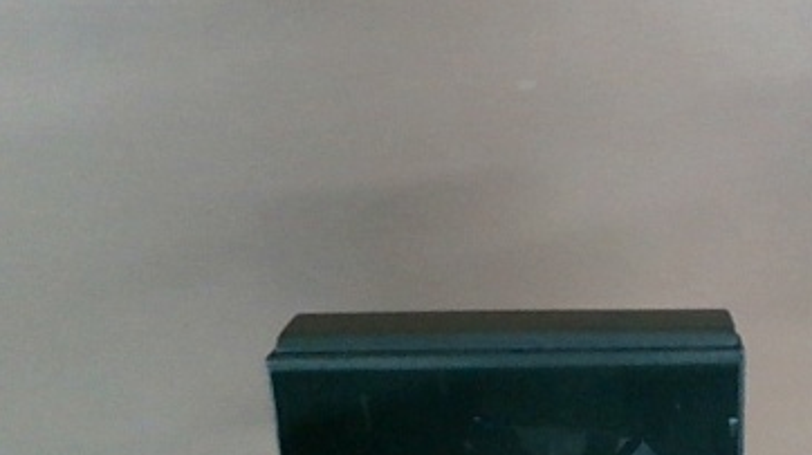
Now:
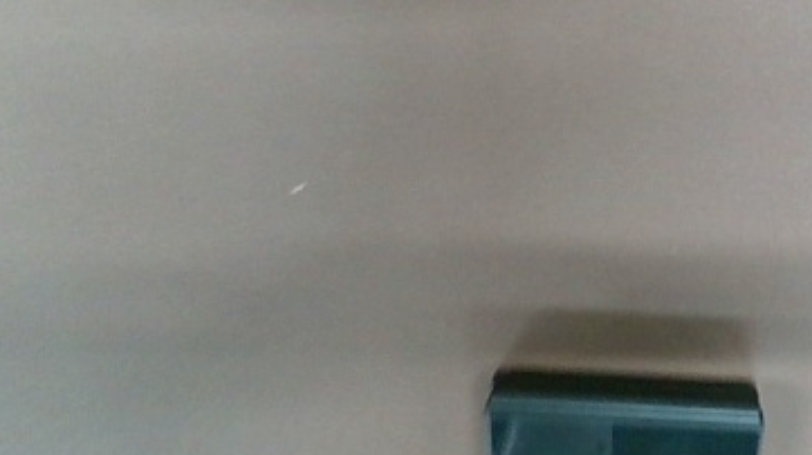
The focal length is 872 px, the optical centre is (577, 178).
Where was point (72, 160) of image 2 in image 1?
[687, 86]
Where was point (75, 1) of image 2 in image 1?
out of view
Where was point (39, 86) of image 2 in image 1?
[666, 28]
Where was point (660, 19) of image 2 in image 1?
out of view
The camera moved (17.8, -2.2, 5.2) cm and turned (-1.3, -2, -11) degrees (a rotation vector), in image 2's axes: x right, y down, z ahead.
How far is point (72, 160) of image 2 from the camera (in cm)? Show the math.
Same point in image 1: (687, 86)
Lens distortion: small
Without the rotation = (687, 86) rotated by (1.3, 2, 11) degrees = (736, 91)
Parallax in x = 736 − 72 = 664 px
Pixels from centre = 736 − 577 = 159 px
Depth = (focal length × move right − pixels from centre × move ahead) ÷ parallax = (872 × 17.8 − 159 × 5.2) ÷ 664 = (15521.6 − 826.8) ÷ 664 = 14694.8 ÷ 664 = 22.1 cm
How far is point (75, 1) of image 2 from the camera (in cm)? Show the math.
Same point in image 1: out of view, so can't triangulate
Depth ≈ 20.3 cm
